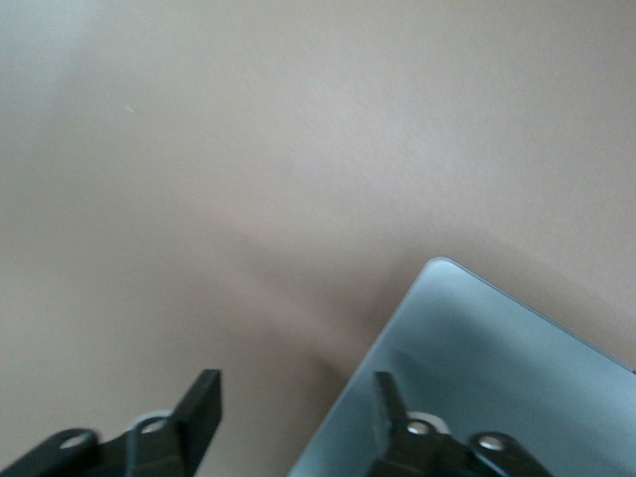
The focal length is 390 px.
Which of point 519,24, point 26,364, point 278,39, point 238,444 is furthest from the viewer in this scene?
point 26,364

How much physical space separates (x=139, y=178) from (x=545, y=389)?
0.292 metres

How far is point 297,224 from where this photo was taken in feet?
0.816

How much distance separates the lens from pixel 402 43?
227 mm

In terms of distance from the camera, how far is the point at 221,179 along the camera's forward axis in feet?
0.842

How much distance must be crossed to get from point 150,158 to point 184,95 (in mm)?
49

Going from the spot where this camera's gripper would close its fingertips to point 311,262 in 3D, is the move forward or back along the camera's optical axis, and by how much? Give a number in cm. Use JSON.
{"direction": "forward", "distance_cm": 8.5}

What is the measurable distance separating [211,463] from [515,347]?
22.2cm

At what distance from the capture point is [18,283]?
0.297 meters

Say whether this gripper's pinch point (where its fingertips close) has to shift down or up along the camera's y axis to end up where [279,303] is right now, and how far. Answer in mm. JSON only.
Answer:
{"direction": "up", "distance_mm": 22}

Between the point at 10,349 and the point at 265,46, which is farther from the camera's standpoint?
the point at 10,349

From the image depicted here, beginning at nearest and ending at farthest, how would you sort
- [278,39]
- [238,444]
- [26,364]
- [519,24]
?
[519,24], [278,39], [238,444], [26,364]

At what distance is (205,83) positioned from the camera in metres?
0.254

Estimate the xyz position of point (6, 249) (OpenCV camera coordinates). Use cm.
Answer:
(-24.5, 0.5, 29.7)

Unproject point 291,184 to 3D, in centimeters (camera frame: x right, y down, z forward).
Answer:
(-1.9, -3.8, 24.7)

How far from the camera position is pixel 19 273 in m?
0.296

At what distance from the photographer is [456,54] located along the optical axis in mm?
221

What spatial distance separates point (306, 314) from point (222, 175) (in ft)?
0.354

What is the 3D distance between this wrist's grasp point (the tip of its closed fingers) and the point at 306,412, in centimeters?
10.7

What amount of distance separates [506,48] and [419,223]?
0.109 meters

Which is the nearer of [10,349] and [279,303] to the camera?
[279,303]

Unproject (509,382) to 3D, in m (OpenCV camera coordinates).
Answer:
(0.110, 0.082, 0.224)

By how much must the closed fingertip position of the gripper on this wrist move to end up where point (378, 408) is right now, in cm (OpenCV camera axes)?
(3.2, 0.2, -1.7)

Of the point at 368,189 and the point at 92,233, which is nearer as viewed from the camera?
the point at 368,189

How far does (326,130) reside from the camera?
0.240 metres

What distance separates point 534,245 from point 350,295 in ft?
0.367

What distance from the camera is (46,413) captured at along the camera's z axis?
0.302m
